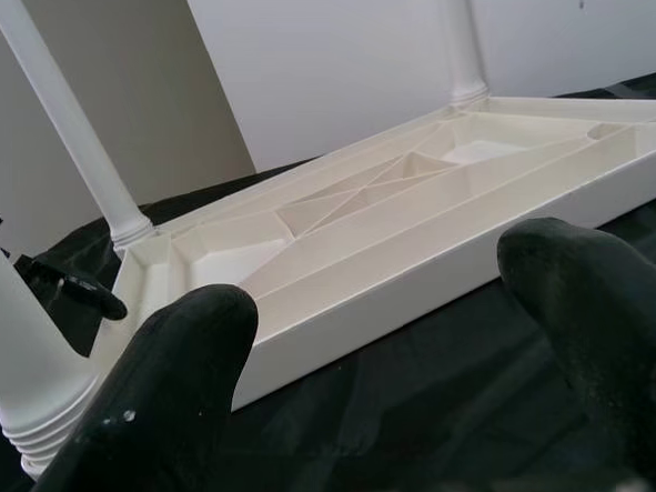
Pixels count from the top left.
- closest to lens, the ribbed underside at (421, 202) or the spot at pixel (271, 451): The spot at pixel (271, 451)
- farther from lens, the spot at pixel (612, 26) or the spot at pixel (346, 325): The spot at pixel (612, 26)
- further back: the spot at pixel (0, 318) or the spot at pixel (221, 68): The spot at pixel (221, 68)
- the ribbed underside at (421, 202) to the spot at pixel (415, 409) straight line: 17.0 centimetres
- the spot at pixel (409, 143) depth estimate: 51.5 centimetres
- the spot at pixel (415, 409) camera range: 18.7 centimetres
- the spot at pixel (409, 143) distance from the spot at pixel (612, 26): 28.3 centimetres
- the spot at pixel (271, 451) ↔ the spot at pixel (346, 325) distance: 6.7 centimetres
